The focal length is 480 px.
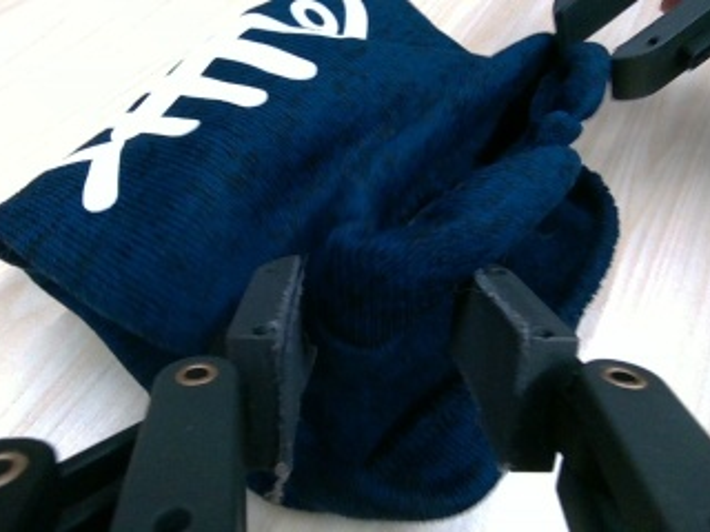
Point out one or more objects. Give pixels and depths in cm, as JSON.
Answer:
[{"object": "fabric", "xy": [389, 333], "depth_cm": 10.8}]

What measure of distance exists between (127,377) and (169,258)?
66 mm

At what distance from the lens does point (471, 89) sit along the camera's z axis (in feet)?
0.527

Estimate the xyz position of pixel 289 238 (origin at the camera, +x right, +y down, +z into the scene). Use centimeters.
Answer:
(-1.8, -0.7, 13.0)

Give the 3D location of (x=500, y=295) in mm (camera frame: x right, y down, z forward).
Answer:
(25, 5, 85)

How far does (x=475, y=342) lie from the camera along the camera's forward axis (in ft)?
0.296

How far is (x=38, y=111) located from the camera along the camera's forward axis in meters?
0.219

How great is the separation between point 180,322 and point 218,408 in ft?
0.140

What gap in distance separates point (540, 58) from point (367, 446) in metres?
0.148

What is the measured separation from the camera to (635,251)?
221 millimetres

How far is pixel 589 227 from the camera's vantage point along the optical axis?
0.182 metres

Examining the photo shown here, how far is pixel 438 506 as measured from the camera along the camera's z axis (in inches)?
5.44

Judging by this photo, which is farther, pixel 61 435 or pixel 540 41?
pixel 540 41

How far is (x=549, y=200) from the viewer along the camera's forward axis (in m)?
0.127

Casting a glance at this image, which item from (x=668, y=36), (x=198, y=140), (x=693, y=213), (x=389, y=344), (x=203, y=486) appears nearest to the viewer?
(x=203, y=486)

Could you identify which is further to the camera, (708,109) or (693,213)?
(708,109)

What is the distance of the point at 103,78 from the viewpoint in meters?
0.236

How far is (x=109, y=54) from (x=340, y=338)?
0.746 ft
